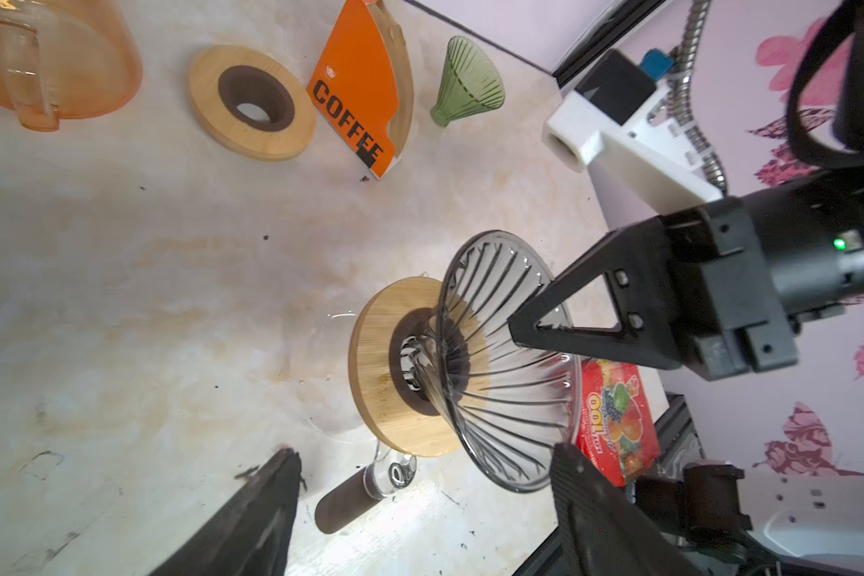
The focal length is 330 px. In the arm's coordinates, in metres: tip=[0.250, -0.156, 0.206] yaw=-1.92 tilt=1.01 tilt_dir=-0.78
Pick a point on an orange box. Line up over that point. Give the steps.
Orange box: at (350, 86)
Spot straight below the gripper: (272, 449)
Gap right in the image ≈ 0.008 m
Gap up in the image ≈ 0.296 m
Image right, in the arm's axes = (cos(yaw), sin(yaw)) = (cos(-1.92), sin(-1.92)) = (-0.342, -0.940)
Image up, in the arm's axes = (-sin(yaw), cos(yaw)) = (0.940, -0.342)
Move = gap right × image right + gap up × image up = 0.008 × (-0.342, -0.940) + 0.296 × (0.940, -0.342) = (0.276, -0.109) m
Target = tip + move = (0.250, -0.156) + (0.276, -0.109) = (0.526, -0.265) m
Length of the move = √(0.276² + (-0.109)²) = 0.297 m
Already lined up (within 0.02 m)? 0.297 ≥ 0.02, so no
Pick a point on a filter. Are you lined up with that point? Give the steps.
Filter: at (404, 81)
Spot straight below the gripper: (272, 449)
Gap right in the image ≈ 0.049 m
Gap up in the image ≈ 0.297 m
Image right, in the arm's axes = (cos(yaw), sin(yaw)) = (cos(-1.92), sin(-1.92)) = (-0.342, -0.940)
Image up, in the arm's axes = (-sin(yaw), cos(yaw)) = (0.940, -0.342)
Move = gap right × image right + gap up × image up = 0.049 × (-0.342, -0.940) + 0.297 × (0.940, -0.342) = (0.262, -0.148) m
Target = tip + move = (0.250, -0.156) + (0.262, -0.148) = (0.512, -0.304) m
Length of the move = √(0.262² + (-0.148)²) = 0.301 m
Lined up (within 0.02 m)? 0.301 ≥ 0.02, so no
